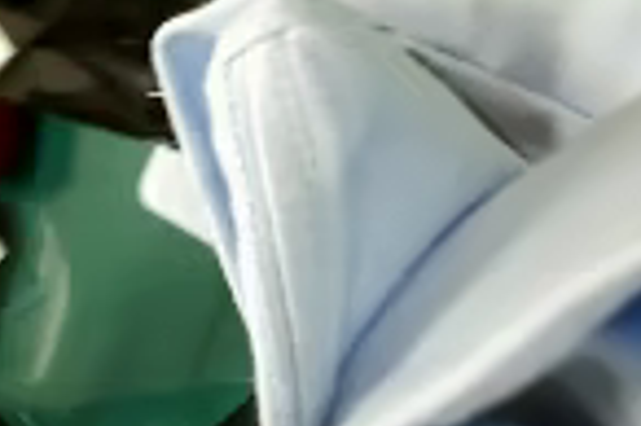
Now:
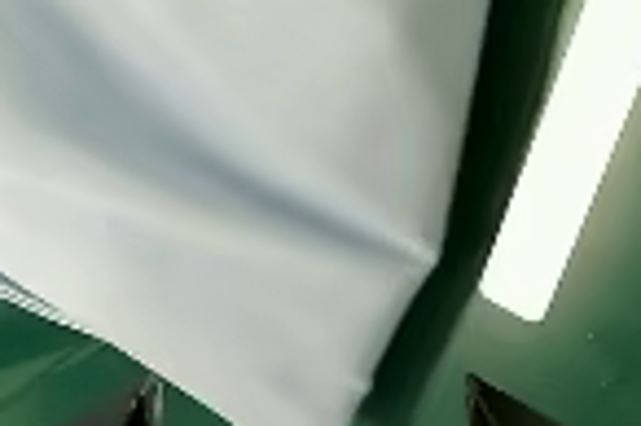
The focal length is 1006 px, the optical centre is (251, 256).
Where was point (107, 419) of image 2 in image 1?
on the gripper
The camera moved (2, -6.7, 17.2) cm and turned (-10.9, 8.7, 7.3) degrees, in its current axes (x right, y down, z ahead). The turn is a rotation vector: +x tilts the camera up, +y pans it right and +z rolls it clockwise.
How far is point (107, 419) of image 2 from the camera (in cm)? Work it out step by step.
Match in image 1: it moves with the camera, so can't triangulate
Depth by eye ≈ 14.8 cm
